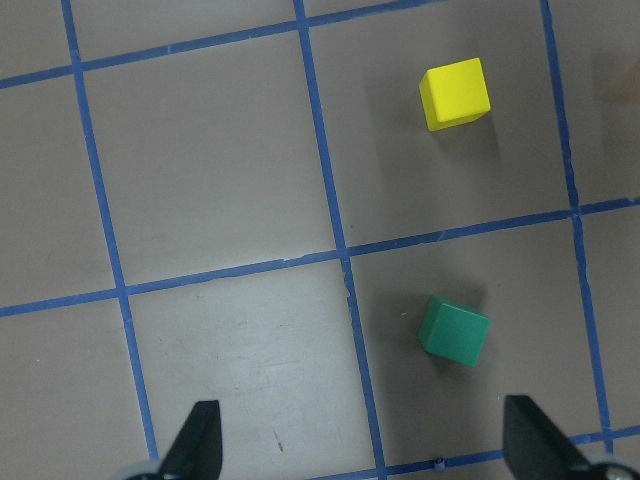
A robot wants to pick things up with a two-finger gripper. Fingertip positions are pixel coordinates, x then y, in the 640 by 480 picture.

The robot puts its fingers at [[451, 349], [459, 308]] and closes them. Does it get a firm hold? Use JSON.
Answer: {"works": false, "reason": "too_narrow"}

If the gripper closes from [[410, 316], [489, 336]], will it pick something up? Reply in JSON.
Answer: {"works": true}

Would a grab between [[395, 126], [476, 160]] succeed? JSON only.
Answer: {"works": false, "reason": "slips"}

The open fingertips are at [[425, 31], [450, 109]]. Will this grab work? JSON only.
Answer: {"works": false, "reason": "finger_hits_object"}

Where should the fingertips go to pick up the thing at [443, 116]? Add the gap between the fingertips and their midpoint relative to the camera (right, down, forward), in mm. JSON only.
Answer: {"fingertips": [[408, 85], [492, 111]], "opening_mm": 84, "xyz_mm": [123, -138, 448]}

